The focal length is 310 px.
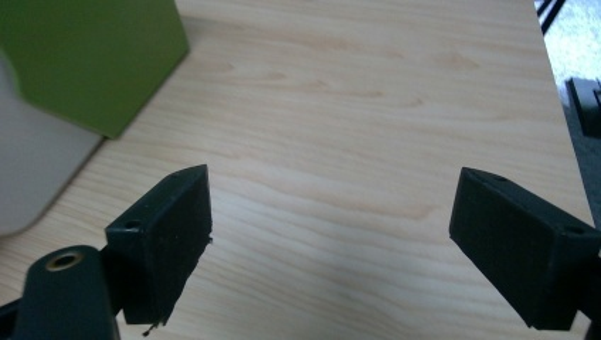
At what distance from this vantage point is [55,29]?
17.1cm

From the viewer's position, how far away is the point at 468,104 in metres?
0.25

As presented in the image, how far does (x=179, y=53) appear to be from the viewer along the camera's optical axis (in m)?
0.28

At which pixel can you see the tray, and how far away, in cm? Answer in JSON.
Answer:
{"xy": [36, 170], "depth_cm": 18.4}

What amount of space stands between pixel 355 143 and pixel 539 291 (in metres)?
0.17

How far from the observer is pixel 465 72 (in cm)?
27.0

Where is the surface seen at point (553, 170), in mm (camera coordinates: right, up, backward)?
(173, -1, -209)

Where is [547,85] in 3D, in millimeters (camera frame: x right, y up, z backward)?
(210, 71, -259)

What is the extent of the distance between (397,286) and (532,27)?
0.31m

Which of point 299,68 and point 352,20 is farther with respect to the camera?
point 352,20

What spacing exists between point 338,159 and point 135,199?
13.8 cm

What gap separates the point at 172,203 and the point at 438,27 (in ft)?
1.09

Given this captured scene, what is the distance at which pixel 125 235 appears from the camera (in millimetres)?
61

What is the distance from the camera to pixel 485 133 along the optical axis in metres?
0.23

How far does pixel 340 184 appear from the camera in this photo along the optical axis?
20.5 centimetres

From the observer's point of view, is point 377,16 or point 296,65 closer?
point 296,65

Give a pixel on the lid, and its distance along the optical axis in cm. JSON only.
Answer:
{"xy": [85, 57], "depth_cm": 19.1}

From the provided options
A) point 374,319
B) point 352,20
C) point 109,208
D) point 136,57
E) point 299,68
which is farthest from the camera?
point 352,20

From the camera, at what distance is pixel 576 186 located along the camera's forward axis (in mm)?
202
